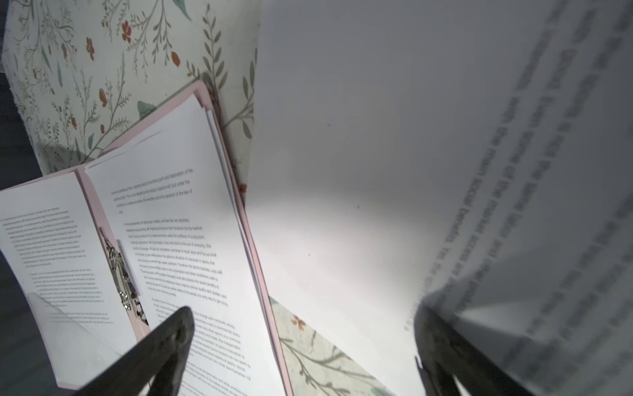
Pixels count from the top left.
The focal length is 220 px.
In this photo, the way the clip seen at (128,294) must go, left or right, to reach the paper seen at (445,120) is right.
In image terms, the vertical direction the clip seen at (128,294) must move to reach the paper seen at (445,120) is up.
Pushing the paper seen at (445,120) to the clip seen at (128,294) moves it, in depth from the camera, farther
